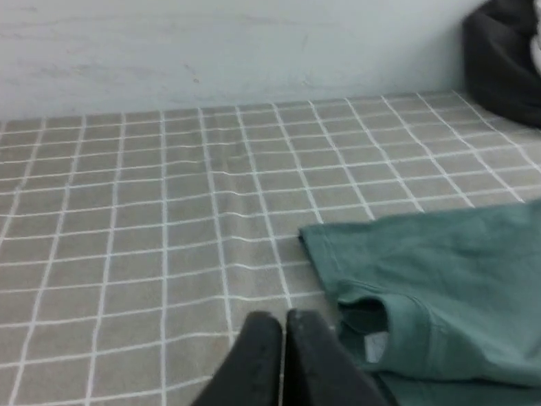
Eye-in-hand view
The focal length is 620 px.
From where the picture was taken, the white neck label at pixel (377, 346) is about 375 mm away.
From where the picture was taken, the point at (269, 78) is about 802 mm away.
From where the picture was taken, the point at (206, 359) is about 418 mm away.
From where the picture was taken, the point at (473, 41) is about 758 mm away.
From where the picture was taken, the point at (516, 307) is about 408 mm away.
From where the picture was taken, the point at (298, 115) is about 766 mm away.
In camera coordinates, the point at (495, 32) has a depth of 742 mm.
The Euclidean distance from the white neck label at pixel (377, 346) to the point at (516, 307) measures 104 mm.
